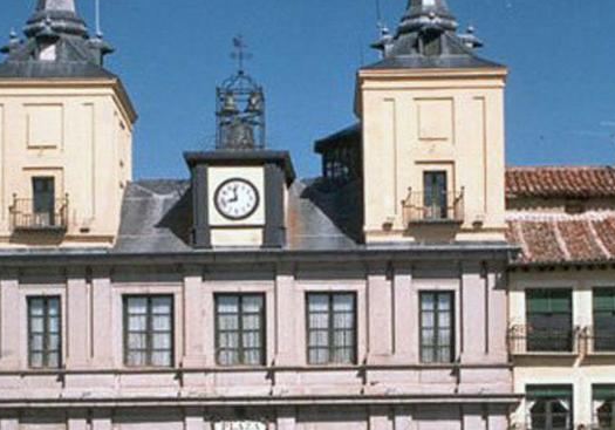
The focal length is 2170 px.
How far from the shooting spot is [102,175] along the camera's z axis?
2480 inches

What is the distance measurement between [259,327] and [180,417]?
3451 mm

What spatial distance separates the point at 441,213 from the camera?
205ft

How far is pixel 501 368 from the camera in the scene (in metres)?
61.8

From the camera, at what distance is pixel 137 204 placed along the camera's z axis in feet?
212

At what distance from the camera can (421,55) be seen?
6418 cm

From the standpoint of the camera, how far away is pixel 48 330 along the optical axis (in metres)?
62.2

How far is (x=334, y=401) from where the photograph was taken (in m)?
61.2

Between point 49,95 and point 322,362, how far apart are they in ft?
36.7

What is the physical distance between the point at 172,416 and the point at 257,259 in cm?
510

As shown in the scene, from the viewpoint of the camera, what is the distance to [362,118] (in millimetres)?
63400

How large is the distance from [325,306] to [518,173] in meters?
9.55

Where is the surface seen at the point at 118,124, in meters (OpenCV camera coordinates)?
(-5.65, -2.71, 64.94)

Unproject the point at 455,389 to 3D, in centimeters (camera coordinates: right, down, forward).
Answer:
(418, 495, 6150)

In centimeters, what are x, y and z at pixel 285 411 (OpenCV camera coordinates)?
(-63, 559, 6139)

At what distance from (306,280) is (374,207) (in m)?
2.89

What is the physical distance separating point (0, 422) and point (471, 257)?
14288 millimetres

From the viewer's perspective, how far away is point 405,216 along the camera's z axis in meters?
62.5
